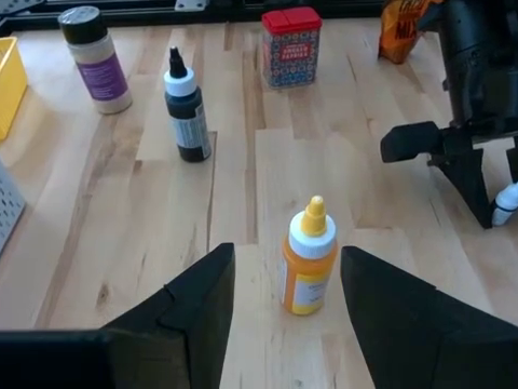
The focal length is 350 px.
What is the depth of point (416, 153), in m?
0.312
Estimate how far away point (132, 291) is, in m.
0.283
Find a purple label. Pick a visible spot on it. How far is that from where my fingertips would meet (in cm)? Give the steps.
Where the fingertips would meet: pixel (289, 259), depth ≈ 11.0 cm
Purple label: pixel (100, 74), depth ≈ 39.3 cm
Ahead = object depth − fingertip depth = 39.3 − 11.0 = 28.3 cm
Right of the fingertips ≈ -18.6 cm
Down from the fingertips ≈ -15.9 cm
Total distance = √(ahead² + right² + down²) = √(28.3² + (-18.6)² + (-15.9)²) = 37.4 cm
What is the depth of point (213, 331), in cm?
7.7
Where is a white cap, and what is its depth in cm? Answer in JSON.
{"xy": [510, 196], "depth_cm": 29.2}
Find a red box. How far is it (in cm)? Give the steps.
Position in the image: (292, 25)
Edges: (265, 47), (319, 46)
Size in the image = √((319 − 265)² + (47 − 46)²) = 54 px
Physical size ≈ 6.7 cm
Depth = focal length × physical size / size in the image = 350 × 6.7 / 54 = 43.4 cm
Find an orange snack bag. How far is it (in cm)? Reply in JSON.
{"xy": [394, 26], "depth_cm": 45.5}
